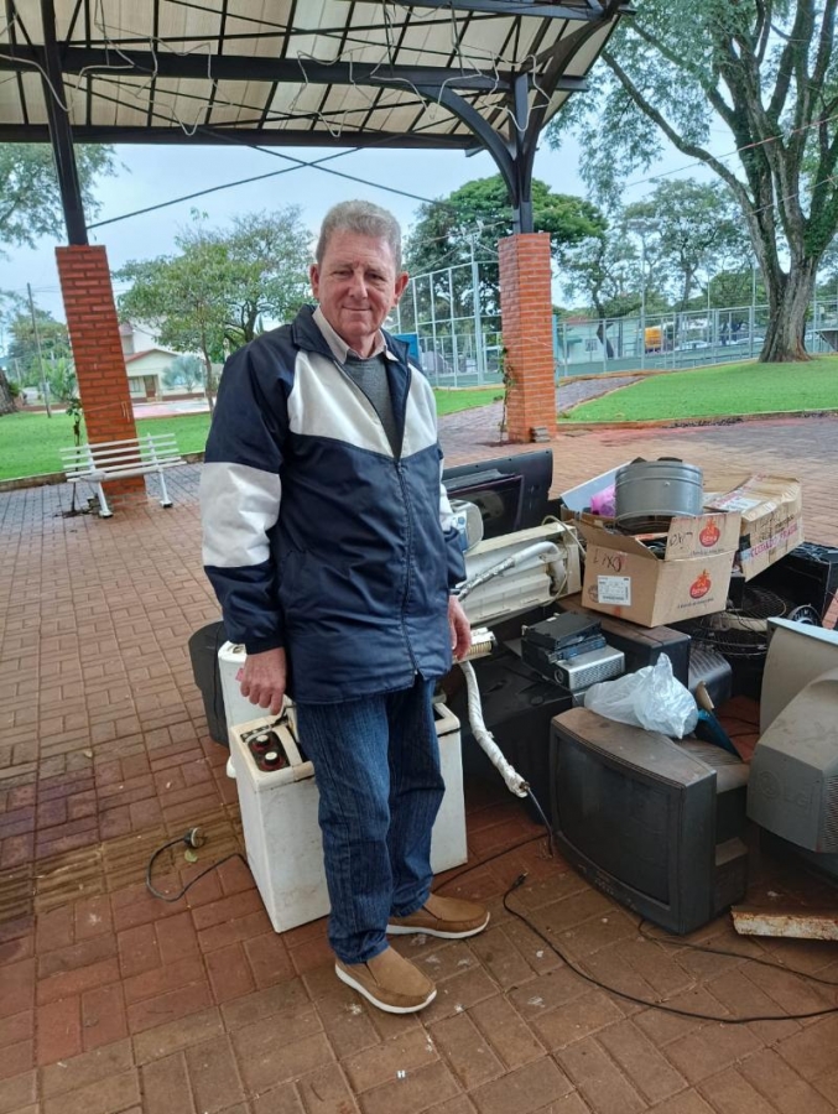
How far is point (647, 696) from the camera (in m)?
2.162
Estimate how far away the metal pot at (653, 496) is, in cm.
291.4
